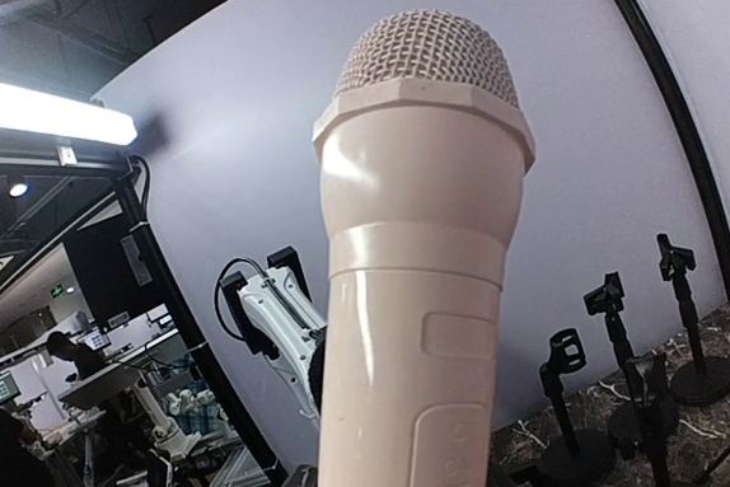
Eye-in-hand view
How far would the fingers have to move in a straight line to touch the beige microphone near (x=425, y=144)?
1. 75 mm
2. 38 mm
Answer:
1. 75 mm
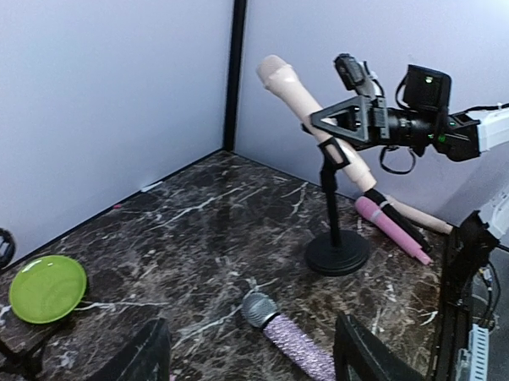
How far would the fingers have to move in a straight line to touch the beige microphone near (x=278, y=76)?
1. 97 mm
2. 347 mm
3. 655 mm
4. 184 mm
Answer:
2. 347 mm
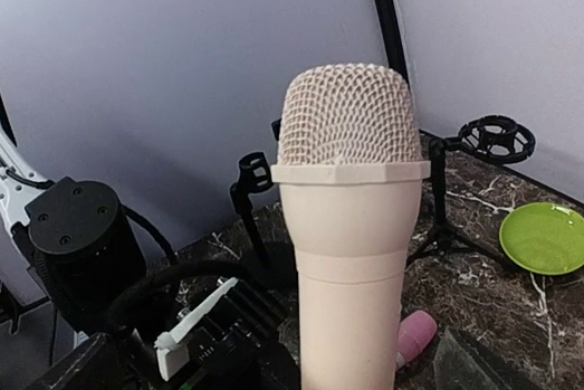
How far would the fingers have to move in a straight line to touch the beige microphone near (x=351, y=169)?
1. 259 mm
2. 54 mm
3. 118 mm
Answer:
2. 54 mm
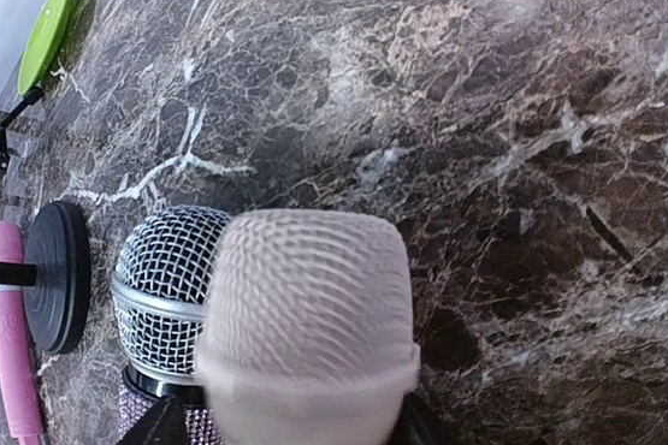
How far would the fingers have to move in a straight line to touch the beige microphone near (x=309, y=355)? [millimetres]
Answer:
31 mm
